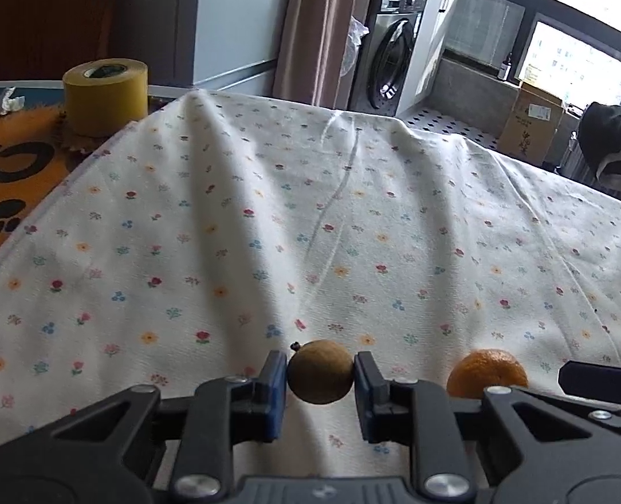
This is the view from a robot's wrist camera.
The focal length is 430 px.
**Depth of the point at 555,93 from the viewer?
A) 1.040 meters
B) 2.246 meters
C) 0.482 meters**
B)

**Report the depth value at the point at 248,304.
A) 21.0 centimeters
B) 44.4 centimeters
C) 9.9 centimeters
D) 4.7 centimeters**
A)

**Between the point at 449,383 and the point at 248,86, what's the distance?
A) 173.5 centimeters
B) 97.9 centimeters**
B)

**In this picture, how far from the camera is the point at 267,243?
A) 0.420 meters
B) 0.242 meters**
B)

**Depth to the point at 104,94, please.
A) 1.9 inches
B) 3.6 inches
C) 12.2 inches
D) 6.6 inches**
C)

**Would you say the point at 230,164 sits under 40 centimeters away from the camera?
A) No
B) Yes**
B)

